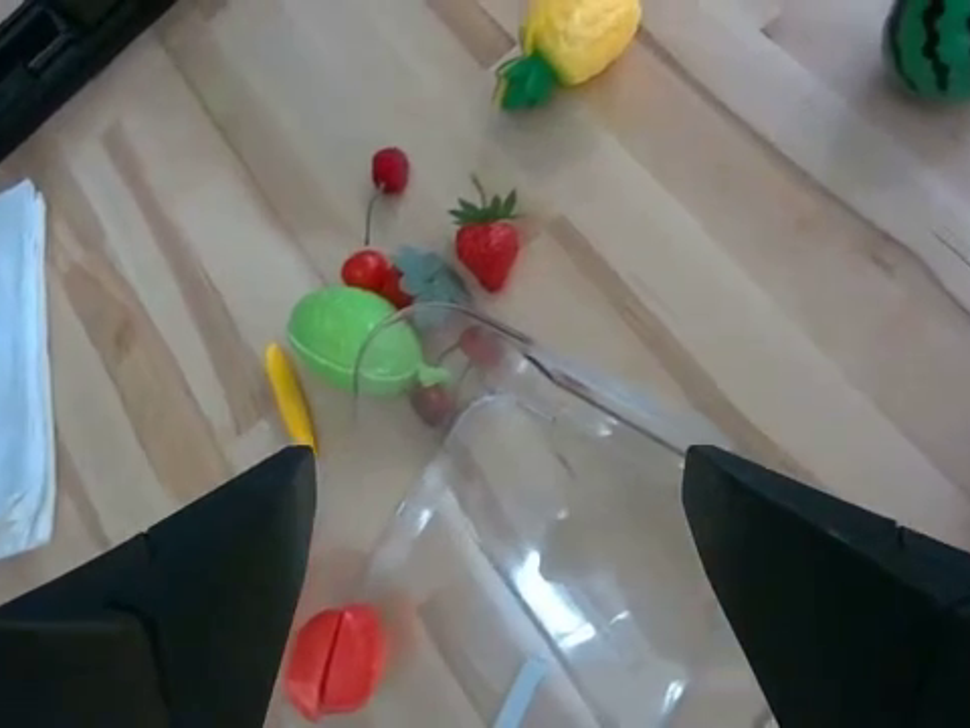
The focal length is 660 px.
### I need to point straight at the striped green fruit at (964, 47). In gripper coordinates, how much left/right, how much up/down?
The gripper should go 188 millimeters to the right and 82 millimeters up.

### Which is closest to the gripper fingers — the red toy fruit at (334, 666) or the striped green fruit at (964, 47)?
The red toy fruit.

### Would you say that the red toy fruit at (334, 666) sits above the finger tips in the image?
No.

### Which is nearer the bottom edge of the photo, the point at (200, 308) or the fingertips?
The fingertips are nearer the bottom of the photo than the point at (200, 308).

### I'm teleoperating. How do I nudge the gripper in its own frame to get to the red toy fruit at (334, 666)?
The TCP reaches the red toy fruit at (334, 666) after a tool-frame translation of 61 millimeters to the left, 158 millimeters down and 115 millimeters forward.

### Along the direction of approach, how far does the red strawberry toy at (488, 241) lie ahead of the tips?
Still 218 millimeters.

